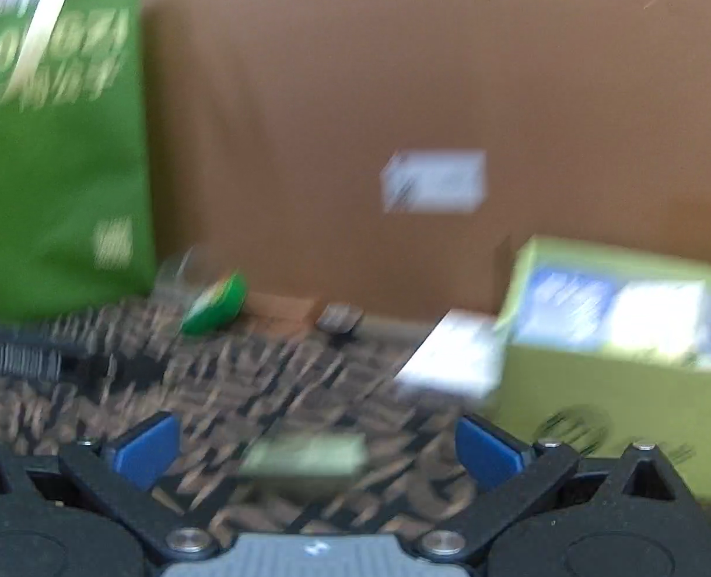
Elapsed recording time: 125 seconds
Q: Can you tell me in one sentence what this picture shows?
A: A blurry view past a gripper with blue finger pads shows a patterned surface with a green bag, an open yellow-green box and several small items in front of a large brown cardboard panel.
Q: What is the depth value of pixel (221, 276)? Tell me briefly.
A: It's about 487 millimetres away.
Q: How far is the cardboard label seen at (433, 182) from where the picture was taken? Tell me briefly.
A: Its depth is about 351 millimetres.
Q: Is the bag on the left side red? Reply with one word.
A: No
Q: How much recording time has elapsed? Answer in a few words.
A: 125 seconds
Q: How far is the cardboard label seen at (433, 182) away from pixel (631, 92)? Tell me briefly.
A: About 185 millimetres.
